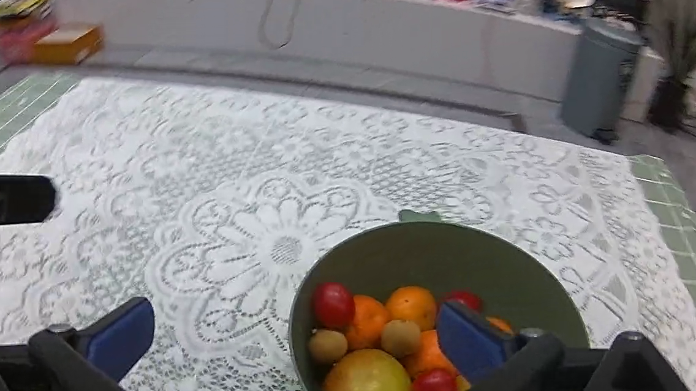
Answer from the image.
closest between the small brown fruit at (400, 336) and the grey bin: the small brown fruit
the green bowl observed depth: 34 centimeters
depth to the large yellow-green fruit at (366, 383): 25 centimeters
